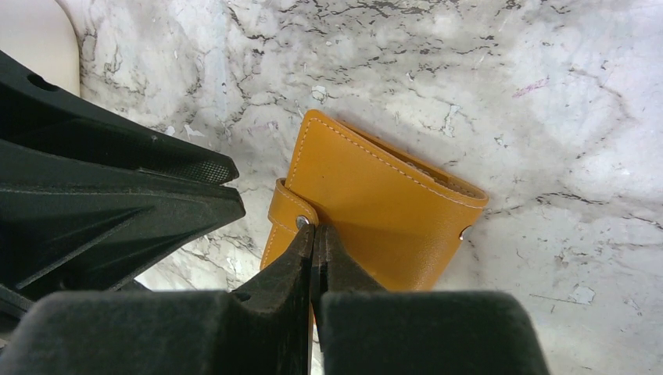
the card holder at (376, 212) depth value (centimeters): 13.8
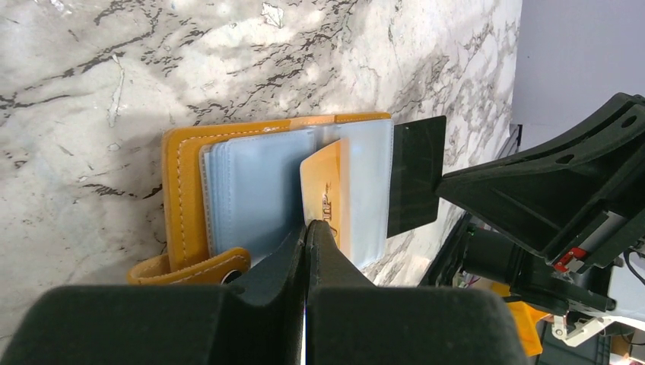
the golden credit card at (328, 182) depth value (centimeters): 15.2
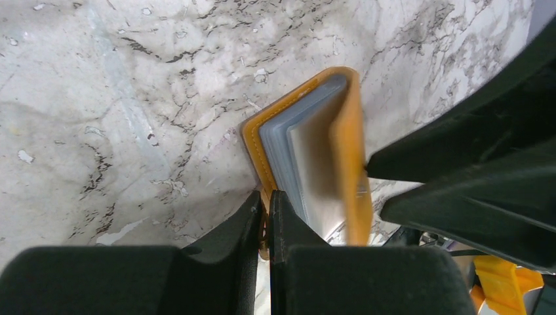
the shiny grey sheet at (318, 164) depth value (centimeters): 15.0
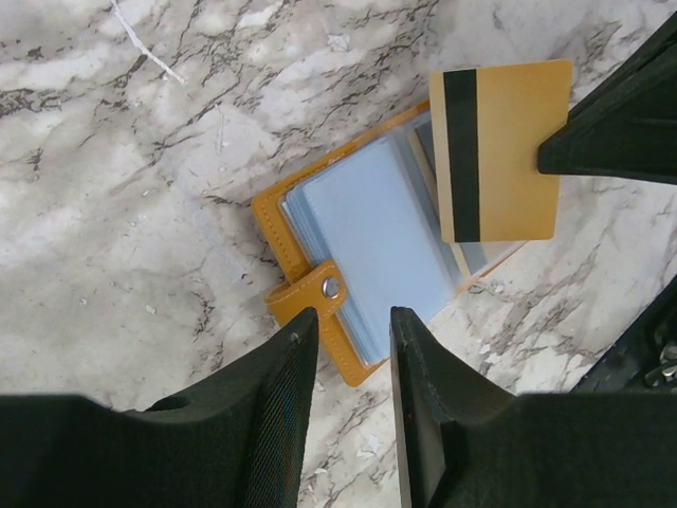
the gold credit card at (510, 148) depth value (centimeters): 18.8
